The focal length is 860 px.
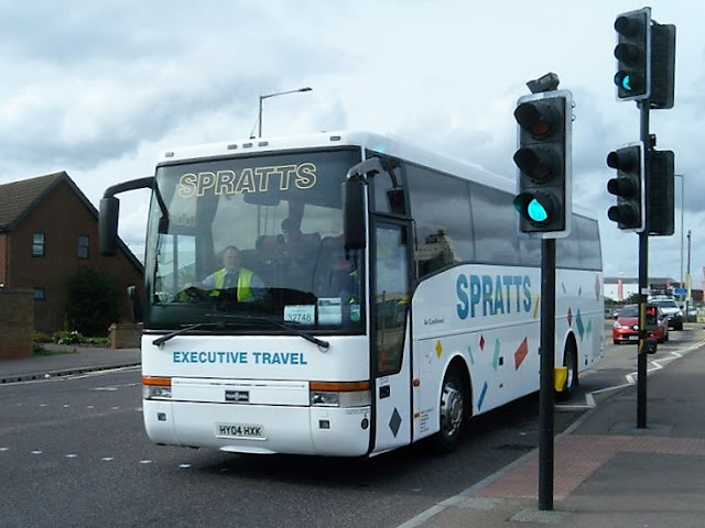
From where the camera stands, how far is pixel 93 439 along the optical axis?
432 inches

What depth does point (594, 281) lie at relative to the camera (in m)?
17.0

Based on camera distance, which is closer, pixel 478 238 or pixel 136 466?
pixel 136 466

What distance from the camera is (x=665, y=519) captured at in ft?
21.9

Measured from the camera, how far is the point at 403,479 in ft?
28.6

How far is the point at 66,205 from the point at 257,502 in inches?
1673

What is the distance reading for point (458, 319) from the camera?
10078 mm

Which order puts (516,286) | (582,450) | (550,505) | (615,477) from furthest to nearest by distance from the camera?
(516,286) → (582,450) → (615,477) → (550,505)

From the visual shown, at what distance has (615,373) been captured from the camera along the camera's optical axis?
68.4 feet

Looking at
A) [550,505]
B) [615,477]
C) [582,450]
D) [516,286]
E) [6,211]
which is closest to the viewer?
[550,505]

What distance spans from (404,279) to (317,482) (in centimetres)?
219

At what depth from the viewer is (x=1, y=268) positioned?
1718 inches

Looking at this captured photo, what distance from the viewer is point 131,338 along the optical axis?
114 ft

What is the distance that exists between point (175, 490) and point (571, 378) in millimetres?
9208

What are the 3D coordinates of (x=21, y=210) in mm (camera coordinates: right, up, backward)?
(-17056, 2753, -44312)

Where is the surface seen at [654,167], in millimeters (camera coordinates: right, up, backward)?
(3980, 1269, -11320)

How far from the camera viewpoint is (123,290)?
1923 inches

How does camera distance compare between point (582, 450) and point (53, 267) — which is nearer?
point (582, 450)

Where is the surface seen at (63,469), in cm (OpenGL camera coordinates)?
(-305, -216, -906)

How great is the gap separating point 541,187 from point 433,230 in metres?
2.82

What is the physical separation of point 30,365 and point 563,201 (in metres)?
22.1

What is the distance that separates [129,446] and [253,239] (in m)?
3.75

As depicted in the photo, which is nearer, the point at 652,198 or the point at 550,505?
the point at 550,505
